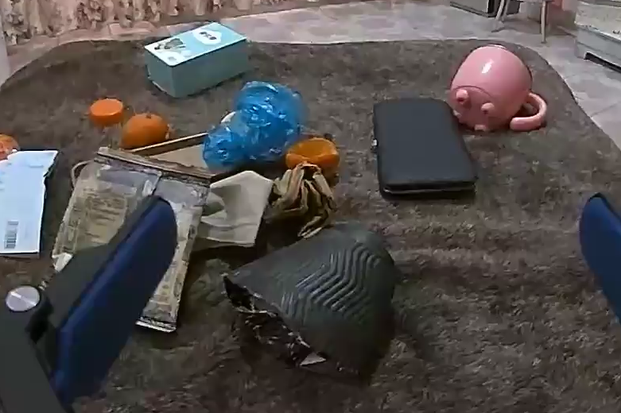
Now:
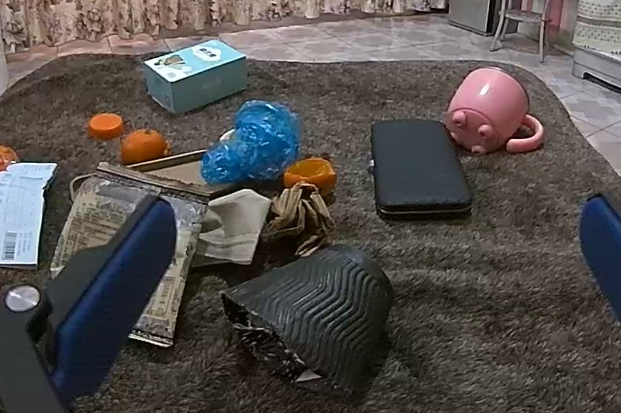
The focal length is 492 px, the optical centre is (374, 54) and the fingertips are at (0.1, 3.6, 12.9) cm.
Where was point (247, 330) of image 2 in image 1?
[251, 314]
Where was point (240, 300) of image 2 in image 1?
[243, 283]
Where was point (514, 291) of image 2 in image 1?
[520, 270]
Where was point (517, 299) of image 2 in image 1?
[523, 277]
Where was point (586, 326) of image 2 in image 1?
[593, 305]
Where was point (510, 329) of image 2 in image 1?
[516, 308]
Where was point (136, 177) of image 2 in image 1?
[137, 161]
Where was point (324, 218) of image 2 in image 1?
[327, 199]
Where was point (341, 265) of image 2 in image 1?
[344, 245]
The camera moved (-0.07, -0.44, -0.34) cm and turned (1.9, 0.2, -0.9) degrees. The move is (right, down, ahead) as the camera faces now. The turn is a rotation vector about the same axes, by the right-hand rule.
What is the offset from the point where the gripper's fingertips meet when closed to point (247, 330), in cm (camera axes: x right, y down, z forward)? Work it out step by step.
Same point in image 1: (251, 314)
Lens distortion: too large to triangulate
Depth: about 24.1 cm
Right of the camera: about -7.2 cm
Down from the camera: about 15.7 cm
Offset = (right, down, depth) - fingertips = (-7.2, 15.7, 24.1) - (0.1, 3.6, 12.9) = (-7.3, 12.1, 11.2) cm
Is that point where the fingertips would close? no
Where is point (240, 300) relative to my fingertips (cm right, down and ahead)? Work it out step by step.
Same point in image 1: (243, 283)
Lens distortion: too large to triangulate
Depth: about 22.9 cm
Right of the camera: about -7.0 cm
Down from the camera: about 13.0 cm
Offset = (right, down, depth) - fingertips = (-7.0, 13.0, 22.9) - (0.1, 3.6, 12.9) = (-7.1, 9.4, 10.0) cm
Is that point where the fingertips would close? no
